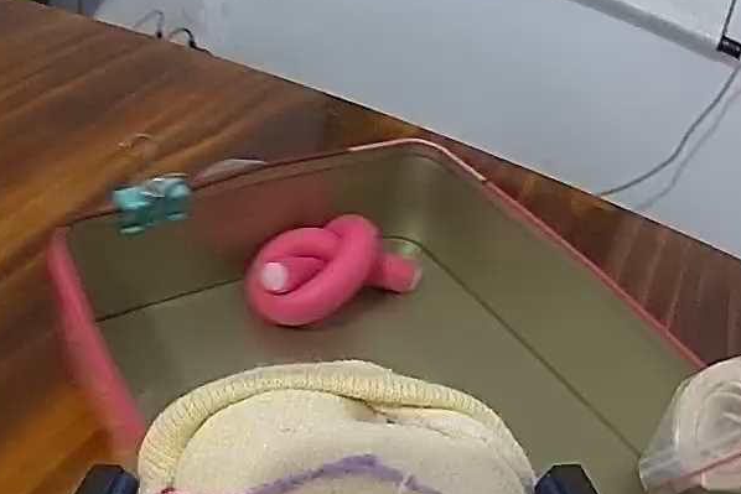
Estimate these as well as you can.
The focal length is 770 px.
**Would pulling the teal binder clip toward the pink foam curler mean dragging it to the right in the image? Answer in JSON.**
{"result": "yes"}

**A robot computes the horizontal offset from the pink foam curler to the teal binder clip in image pixels, with x increasing rightward. Is that offset negative or positive? Answer in JSON.**
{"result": "negative"}

